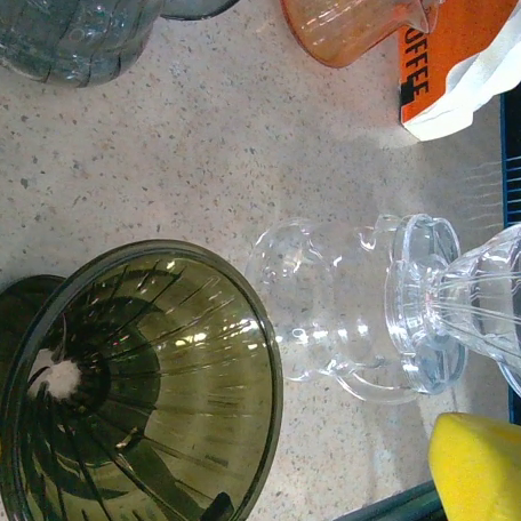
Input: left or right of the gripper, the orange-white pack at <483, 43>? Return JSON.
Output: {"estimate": "right"}
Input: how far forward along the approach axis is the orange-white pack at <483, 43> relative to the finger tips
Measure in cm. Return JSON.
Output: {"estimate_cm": 37.0}
